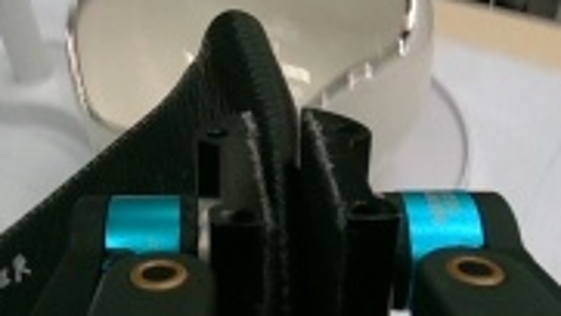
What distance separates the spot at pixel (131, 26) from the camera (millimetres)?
About 265 mm
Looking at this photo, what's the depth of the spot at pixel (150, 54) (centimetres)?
About 26.8 cm
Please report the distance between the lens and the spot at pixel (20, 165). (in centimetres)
About 31.9 cm
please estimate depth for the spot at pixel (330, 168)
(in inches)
About 3.9 in
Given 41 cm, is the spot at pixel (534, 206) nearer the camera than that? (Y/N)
Y
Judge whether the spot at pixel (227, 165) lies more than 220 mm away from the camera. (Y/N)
N
